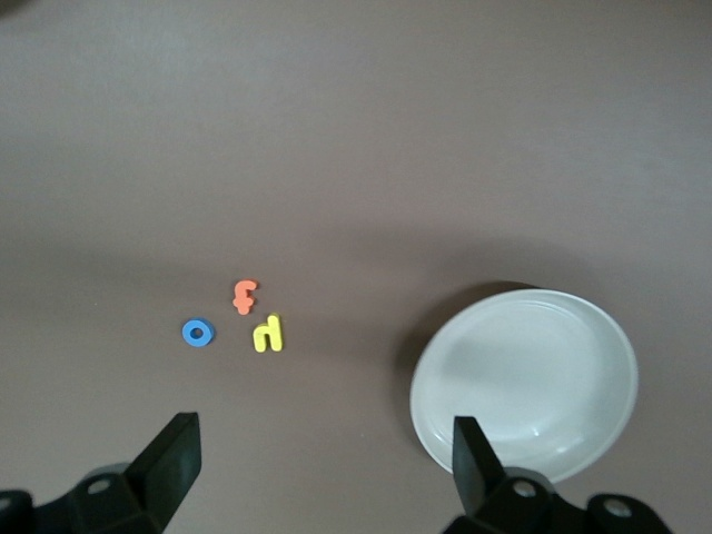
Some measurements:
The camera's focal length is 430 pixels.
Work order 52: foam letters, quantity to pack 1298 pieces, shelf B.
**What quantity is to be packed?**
1298 pieces

**How far is the spot at pixel x=394, y=52 to the beige plate at x=523, y=385?**
0.305m

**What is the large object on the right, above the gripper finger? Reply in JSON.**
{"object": "white round dish"}

**Check if the beige plate at x=523, y=385 is closer to camera than the spot at pixel x=162, y=69.**
No

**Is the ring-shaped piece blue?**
Yes, it's blue.

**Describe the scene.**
A plain greyish surface holds a shallow white dish on the right and three small colourful letter-shaped pieces left of centre. The pieces are orange, blue and yellow. Two black gripper fingers reach in from the bottom edge.

